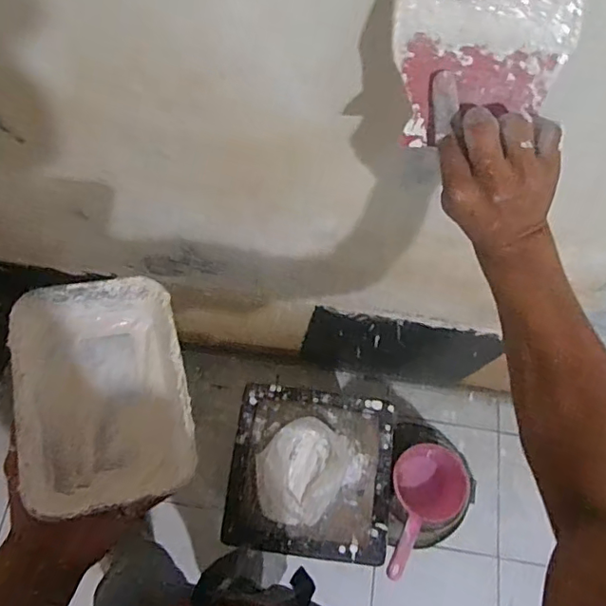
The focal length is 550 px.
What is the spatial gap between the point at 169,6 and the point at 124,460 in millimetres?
369

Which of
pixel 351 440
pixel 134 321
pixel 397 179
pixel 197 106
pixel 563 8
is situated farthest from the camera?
pixel 351 440

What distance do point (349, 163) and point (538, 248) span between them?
246 millimetres

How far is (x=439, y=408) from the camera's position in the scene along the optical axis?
1.425 m

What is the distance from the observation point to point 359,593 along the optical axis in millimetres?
1293

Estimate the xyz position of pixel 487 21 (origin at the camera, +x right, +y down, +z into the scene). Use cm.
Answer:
(12.7, -19.4, 37.6)

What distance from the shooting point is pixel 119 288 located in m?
0.437

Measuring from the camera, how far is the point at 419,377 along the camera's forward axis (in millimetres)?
1432

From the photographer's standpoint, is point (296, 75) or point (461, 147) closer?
point (461, 147)

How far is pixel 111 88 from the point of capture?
535mm

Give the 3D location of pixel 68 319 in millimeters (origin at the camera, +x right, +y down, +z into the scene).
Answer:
(-188, 13, 436)

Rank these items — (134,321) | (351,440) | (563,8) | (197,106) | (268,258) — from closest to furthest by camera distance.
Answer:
1. (563,8)
2. (134,321)
3. (197,106)
4. (268,258)
5. (351,440)

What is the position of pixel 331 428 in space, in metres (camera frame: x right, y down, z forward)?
(0.053, 0.231, 1.021)

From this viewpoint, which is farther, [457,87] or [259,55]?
[259,55]

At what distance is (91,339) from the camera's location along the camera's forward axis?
456mm

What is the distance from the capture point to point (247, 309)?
3.520 ft

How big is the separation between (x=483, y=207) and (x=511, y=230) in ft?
0.115

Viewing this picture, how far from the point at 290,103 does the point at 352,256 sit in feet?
1.030

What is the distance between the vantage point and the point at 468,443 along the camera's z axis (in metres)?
1.391

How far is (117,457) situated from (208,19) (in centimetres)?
36.7

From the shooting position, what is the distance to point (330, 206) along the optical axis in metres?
0.695

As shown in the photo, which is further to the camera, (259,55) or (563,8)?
(259,55)

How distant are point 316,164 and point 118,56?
23.6 centimetres
